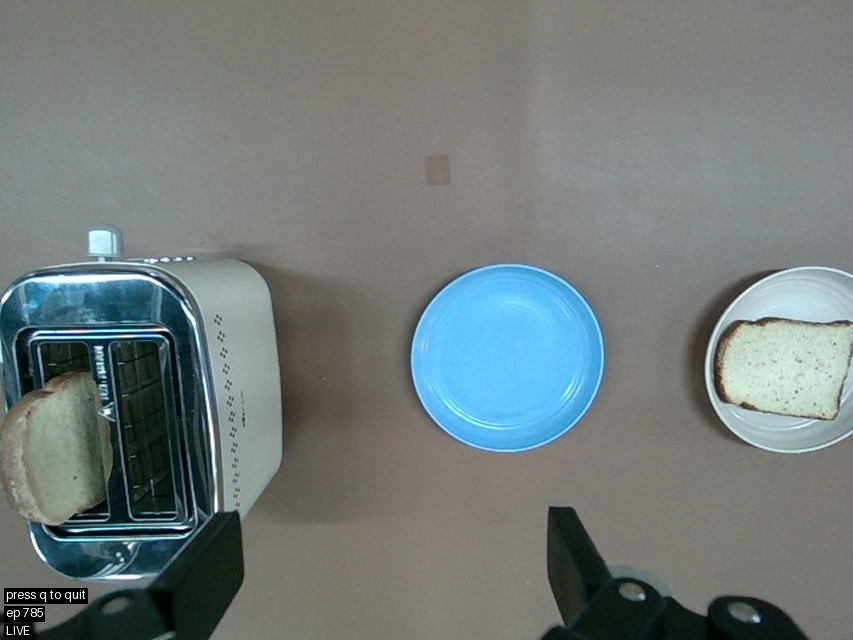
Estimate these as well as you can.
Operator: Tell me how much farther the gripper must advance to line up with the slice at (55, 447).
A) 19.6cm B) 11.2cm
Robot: A
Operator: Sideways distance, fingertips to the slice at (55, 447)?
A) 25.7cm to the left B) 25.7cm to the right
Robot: A
